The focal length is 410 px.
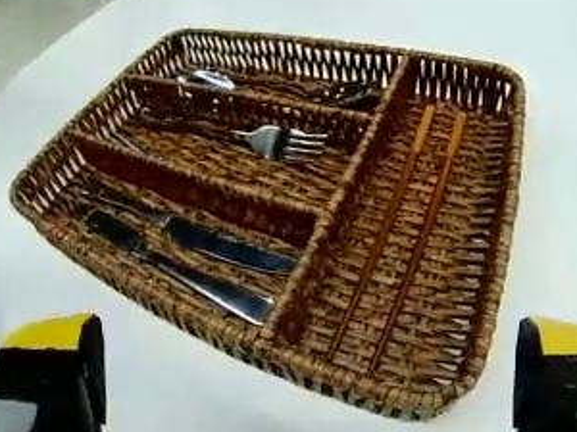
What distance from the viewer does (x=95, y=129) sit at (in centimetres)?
34.8

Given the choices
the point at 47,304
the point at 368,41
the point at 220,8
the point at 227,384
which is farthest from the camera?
the point at 220,8

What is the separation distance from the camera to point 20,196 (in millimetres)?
285

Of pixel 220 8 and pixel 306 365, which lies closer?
pixel 306 365

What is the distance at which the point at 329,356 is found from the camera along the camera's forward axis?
21.9 cm

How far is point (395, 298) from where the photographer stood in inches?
9.12

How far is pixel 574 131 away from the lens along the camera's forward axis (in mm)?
293

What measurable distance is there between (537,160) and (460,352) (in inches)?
7.01

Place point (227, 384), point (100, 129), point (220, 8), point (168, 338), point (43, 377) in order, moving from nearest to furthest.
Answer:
point (43, 377), point (227, 384), point (168, 338), point (100, 129), point (220, 8)

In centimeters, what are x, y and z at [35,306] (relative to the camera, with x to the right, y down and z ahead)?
(-19.9, 8.1, 27.3)

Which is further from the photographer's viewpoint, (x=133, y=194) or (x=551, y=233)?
(x=133, y=194)

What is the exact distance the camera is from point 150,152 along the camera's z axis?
343 mm

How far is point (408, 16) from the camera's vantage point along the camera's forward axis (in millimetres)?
460

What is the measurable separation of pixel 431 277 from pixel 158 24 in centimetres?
53.8

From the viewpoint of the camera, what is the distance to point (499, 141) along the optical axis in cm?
28.5

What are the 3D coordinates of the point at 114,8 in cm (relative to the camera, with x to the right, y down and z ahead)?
(-33.8, -37.8, 64.5)

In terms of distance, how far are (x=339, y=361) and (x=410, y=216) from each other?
0.357 ft

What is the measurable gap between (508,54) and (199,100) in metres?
0.34

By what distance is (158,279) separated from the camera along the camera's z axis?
0.891ft

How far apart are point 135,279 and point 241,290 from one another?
6.9cm

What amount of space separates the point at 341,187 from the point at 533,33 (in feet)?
1.25

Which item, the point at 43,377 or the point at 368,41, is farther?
the point at 368,41

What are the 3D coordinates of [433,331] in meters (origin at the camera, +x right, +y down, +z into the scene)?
(0.081, 0.068, 0.215)
